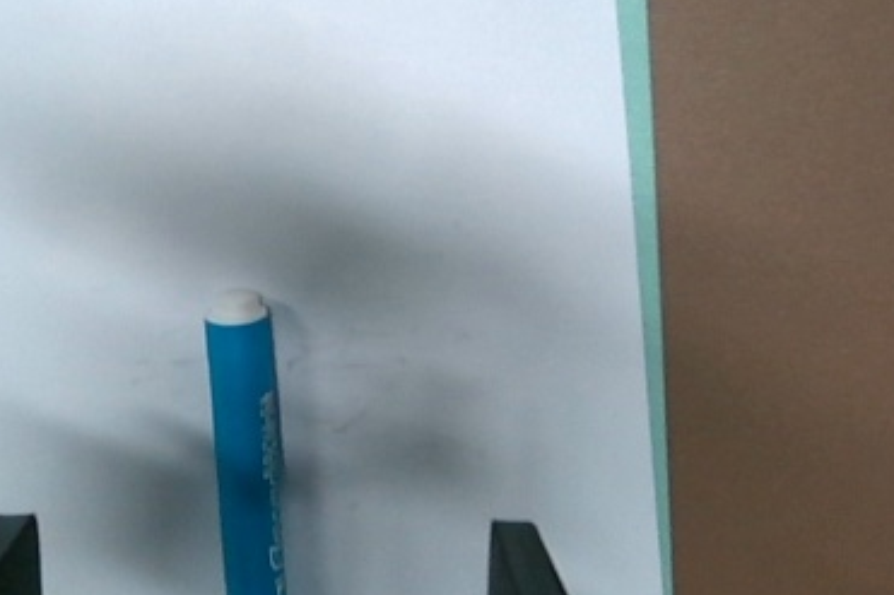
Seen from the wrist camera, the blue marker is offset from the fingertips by 1.1 cm left.
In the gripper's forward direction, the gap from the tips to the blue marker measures 6.4 cm.
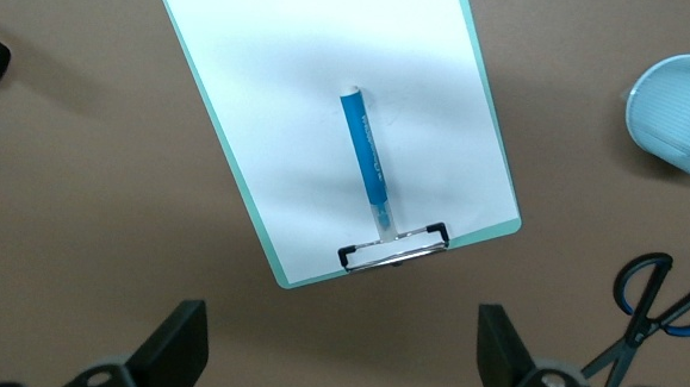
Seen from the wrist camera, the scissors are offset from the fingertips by 24.9 cm right.
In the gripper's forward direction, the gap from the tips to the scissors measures 22.7 cm.
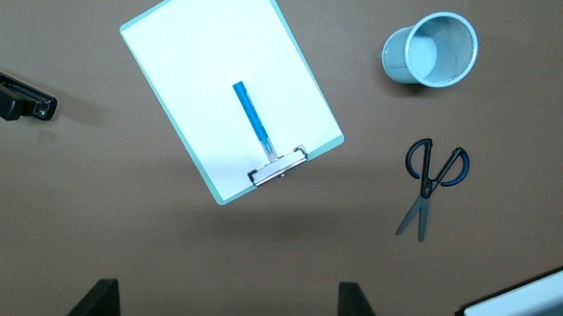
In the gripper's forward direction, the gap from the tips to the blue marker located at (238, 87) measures 40.0 cm.
